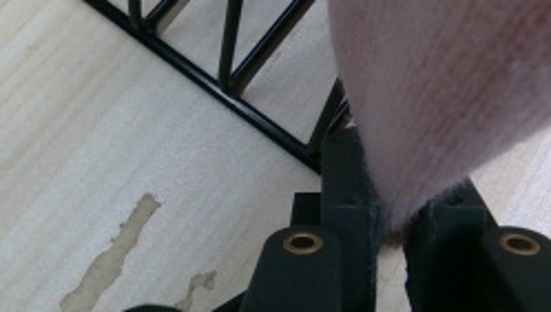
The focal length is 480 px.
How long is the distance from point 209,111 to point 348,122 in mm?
42

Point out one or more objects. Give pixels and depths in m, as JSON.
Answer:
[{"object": "cloth", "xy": [534, 14], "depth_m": 0.042}]

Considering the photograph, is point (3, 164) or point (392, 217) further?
point (3, 164)

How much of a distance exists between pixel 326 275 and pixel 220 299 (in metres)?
0.079

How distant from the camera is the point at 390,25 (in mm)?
61

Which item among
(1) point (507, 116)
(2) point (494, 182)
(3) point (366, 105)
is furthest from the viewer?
(2) point (494, 182)

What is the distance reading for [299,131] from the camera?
5.64 inches

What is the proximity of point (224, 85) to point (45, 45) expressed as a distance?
0.060 m

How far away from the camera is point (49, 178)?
150mm

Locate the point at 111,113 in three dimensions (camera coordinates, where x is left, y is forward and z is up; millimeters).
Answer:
(48, 151, 13)

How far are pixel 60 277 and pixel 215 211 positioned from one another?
0.047 meters

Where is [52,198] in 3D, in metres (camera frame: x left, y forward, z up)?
(0.064, 0.149, -0.012)

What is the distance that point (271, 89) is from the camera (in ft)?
0.481

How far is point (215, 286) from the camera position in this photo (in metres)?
0.139

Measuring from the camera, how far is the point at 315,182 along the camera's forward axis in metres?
0.140

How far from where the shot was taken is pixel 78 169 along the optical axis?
0.490ft

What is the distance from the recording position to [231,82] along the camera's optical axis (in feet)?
0.470

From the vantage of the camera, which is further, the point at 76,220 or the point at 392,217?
the point at 76,220
